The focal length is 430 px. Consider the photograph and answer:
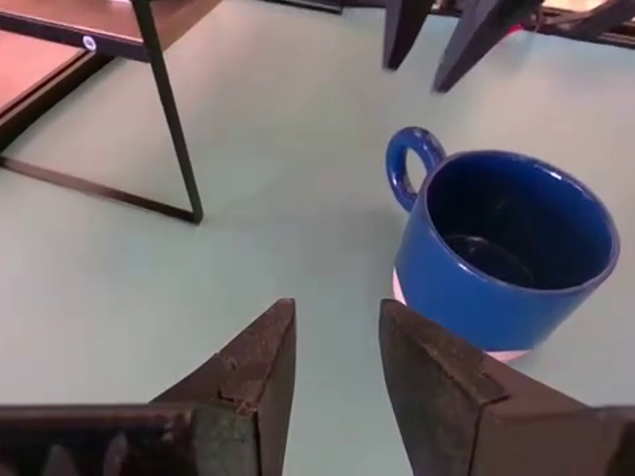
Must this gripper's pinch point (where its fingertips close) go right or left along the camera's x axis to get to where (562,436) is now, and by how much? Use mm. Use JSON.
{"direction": "right", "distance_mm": 19}

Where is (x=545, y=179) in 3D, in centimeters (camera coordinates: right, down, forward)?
(12.7, -3.3, 24.4)

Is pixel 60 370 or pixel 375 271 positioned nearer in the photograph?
pixel 60 370

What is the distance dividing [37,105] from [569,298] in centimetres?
45.6

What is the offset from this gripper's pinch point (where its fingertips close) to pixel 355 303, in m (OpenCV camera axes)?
(0.019, 0.024, 0.180)

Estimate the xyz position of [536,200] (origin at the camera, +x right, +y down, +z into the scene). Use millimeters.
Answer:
(127, -22, 254)

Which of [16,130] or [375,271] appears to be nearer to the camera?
[375,271]

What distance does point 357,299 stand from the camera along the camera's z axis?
292mm

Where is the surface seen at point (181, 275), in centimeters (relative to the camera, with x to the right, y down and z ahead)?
(-9.5, 2.6, 29.6)

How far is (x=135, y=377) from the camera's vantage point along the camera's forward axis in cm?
24.8

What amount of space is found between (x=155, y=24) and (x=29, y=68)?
1.024 ft

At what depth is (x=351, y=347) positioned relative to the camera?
27.0 centimetres

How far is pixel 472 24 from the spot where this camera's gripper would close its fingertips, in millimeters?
158

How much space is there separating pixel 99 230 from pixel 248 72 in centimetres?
25.0

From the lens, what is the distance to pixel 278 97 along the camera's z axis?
441 millimetres

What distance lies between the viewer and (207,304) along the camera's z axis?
282mm

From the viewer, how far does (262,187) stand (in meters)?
0.357

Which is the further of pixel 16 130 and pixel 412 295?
pixel 16 130

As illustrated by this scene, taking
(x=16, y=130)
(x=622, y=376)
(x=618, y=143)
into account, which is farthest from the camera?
(x=618, y=143)

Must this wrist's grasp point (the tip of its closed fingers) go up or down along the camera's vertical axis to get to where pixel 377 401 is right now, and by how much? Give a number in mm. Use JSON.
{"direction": "down", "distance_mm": 75}

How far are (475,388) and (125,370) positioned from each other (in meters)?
0.240

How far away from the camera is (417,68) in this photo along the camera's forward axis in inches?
19.24

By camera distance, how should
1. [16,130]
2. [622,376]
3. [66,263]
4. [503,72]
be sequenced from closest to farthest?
1. [622,376]
2. [66,263]
3. [16,130]
4. [503,72]

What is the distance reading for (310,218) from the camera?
33.7 centimetres

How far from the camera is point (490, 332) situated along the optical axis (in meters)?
0.219

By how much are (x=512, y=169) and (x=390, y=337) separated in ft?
0.625

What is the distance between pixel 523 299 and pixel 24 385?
276 mm
